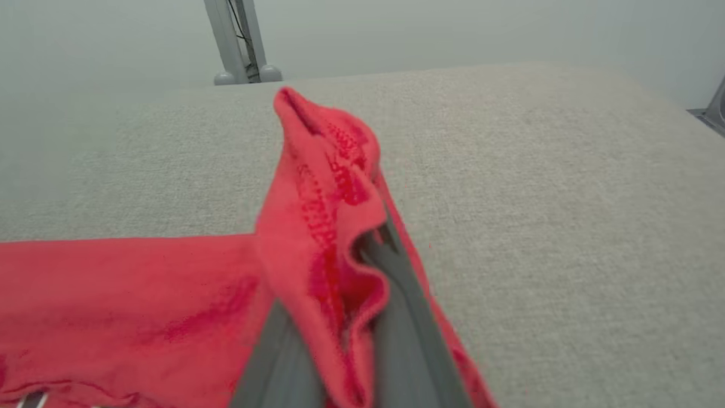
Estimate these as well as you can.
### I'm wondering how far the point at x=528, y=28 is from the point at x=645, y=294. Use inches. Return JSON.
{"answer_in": 25.0}

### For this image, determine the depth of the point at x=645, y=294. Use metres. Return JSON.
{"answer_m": 0.162}

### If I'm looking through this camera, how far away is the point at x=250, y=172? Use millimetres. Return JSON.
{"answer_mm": 234}

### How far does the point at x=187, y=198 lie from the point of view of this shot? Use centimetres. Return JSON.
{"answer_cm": 21.7}

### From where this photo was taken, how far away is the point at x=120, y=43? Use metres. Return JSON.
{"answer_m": 0.624}

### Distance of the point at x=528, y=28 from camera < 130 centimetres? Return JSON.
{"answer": true}

